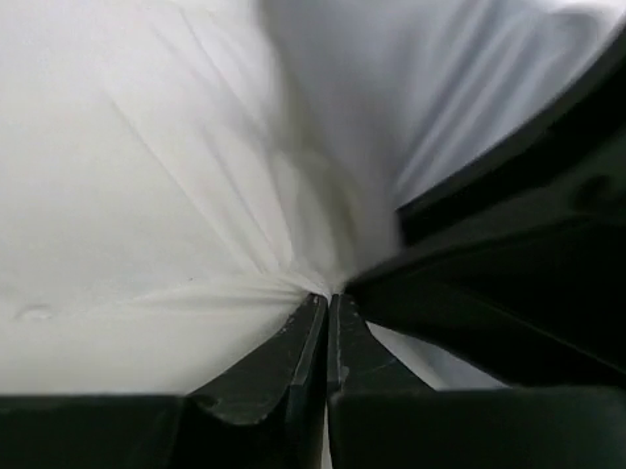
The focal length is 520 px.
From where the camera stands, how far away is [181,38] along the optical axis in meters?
0.359

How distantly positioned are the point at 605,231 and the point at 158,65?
0.316 meters

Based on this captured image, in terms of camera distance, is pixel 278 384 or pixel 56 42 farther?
pixel 56 42

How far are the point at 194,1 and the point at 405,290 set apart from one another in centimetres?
31.4

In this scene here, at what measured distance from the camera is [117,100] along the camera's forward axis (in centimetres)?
33.4

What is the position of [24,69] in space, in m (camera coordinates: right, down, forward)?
(-0.174, -0.100, 0.323)

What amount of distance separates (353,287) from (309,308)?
0.029 metres

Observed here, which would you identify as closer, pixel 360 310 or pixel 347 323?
pixel 347 323

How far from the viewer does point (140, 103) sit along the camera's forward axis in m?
0.337

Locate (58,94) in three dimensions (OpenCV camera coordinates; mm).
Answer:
(-154, -85, 325)

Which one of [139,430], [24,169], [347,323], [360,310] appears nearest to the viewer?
[139,430]

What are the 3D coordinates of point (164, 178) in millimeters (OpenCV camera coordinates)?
(-91, -34, 323)

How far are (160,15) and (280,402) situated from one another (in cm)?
35.1

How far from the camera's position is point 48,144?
31.6 centimetres

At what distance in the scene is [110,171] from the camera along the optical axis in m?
0.319

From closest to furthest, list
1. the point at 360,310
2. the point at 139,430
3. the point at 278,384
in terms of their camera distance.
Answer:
the point at 139,430, the point at 278,384, the point at 360,310

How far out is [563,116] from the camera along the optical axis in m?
0.115

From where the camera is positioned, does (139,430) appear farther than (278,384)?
No

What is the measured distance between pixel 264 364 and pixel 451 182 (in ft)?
0.274

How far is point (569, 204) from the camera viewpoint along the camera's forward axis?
3.89 inches

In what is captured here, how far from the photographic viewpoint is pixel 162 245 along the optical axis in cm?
31.2

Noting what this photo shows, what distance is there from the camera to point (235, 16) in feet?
1.240
